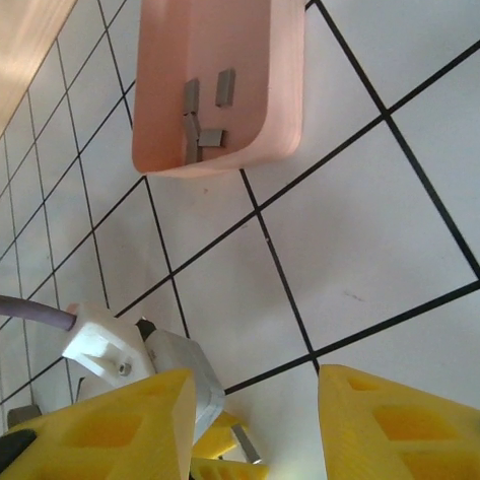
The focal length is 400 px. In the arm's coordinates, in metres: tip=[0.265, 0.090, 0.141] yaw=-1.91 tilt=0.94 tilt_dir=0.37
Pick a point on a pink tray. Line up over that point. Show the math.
Pink tray: pixel (278, 53)
Going straight down, the gripper lands at: (438, 349)
Gap right in the picture: about -0.053 m
Gap up in the picture: about 0.159 m
Picture right, in the arm's axes = (cos(yaw), sin(yaw)) = (cos(-1.91), sin(-1.91)) = (-0.333, -0.943)
Picture up, in the arm's axes = (-sin(yaw), cos(yaw)) = (0.943, -0.333)
Move = gap right * picture right + gap up * picture up = -0.053 * (-0.333, -0.943) + 0.159 * (0.943, -0.333) = (0.168, -0.003) m
Target = tip + move = (0.265, 0.090) + (0.168, -0.003) = (0.433, 0.087) m
Distance to move = sqrt(0.168^2 + (-0.003)^2) = 0.168 m
Lined up before moving (within 0.02 m)? 0.168 >= 0.02, so no
